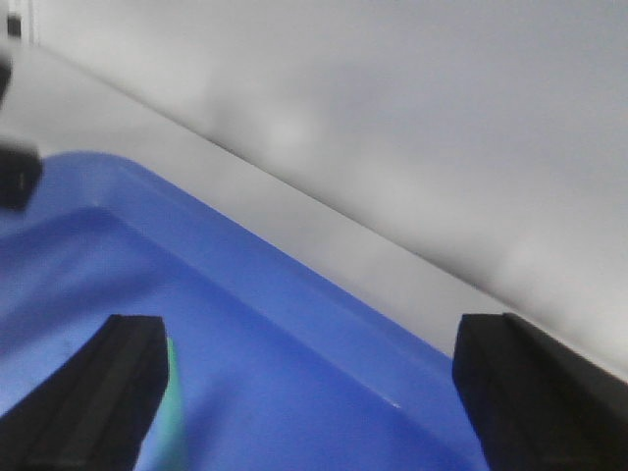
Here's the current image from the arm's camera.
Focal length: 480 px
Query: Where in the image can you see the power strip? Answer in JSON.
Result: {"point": null}
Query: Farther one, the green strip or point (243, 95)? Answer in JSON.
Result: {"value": "point (243, 95)"}
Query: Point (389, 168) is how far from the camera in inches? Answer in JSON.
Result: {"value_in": 15.5}
